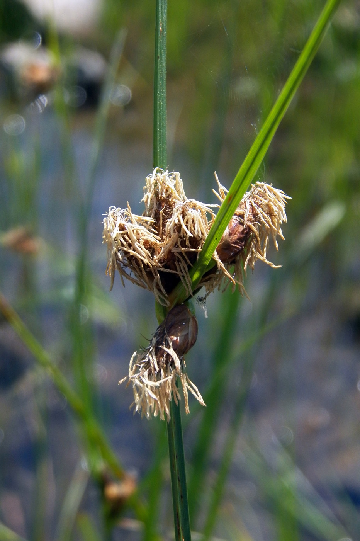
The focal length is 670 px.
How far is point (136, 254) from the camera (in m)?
0.111
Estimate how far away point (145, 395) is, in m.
0.109
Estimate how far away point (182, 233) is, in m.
0.112
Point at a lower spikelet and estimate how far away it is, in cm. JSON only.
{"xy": [164, 366], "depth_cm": 11.1}
